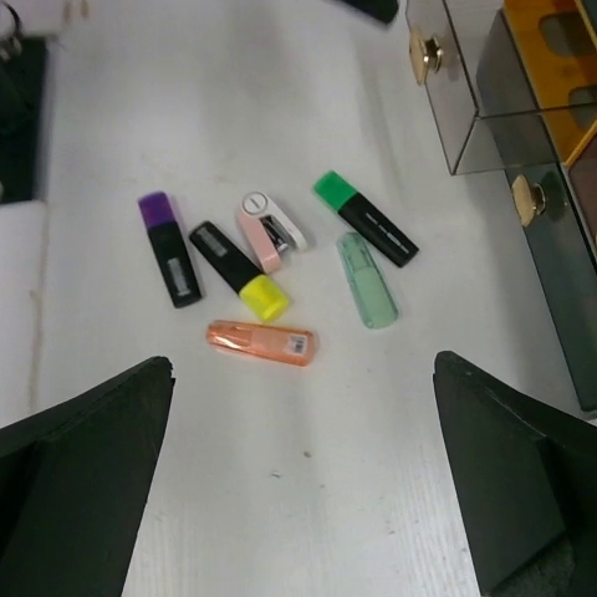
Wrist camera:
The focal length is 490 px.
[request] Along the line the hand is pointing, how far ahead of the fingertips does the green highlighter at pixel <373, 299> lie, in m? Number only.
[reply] 0.169
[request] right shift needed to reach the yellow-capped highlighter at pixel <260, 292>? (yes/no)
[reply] No.
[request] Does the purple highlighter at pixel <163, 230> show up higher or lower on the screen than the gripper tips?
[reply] Higher.
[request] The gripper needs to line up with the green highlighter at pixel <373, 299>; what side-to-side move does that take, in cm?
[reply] right 4.8
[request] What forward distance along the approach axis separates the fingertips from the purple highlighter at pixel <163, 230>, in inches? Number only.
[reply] 8.9
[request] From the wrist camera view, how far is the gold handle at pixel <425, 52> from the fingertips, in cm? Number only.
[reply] 26.7
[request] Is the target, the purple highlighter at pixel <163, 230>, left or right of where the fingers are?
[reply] left
